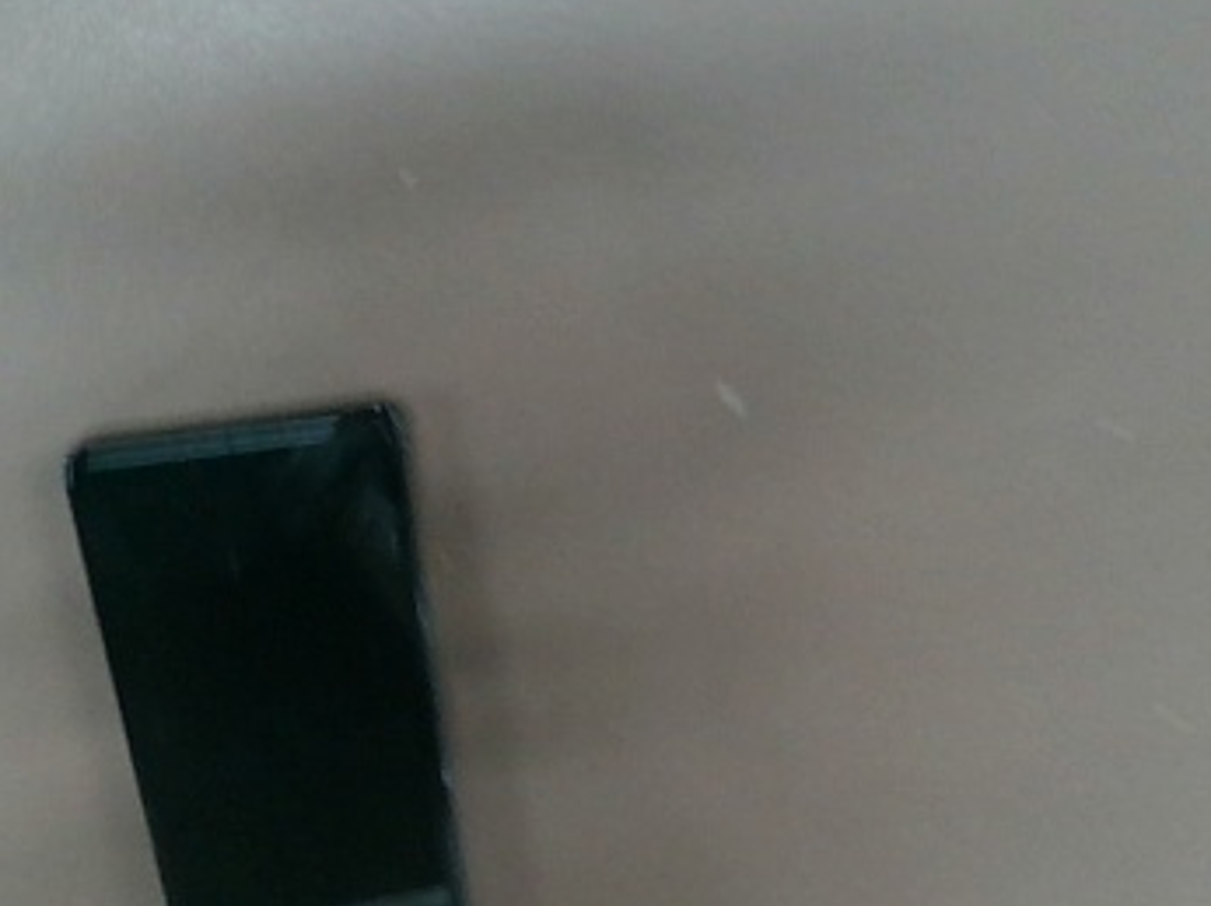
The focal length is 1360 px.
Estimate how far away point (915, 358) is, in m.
0.293
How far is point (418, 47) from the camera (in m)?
0.261
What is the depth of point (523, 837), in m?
0.334
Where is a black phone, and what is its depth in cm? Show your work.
Pixel: (253, 547)
Opposite edges: (132, 740), (434, 701)
Size in pixels = √((434 - 132)² + (740 - 701)²) = 305 px
True size ≈ 6.8 cm
Depth = focal length × true size / size in pixels = 1360 × 6.8 / 305 = 30.3 cm
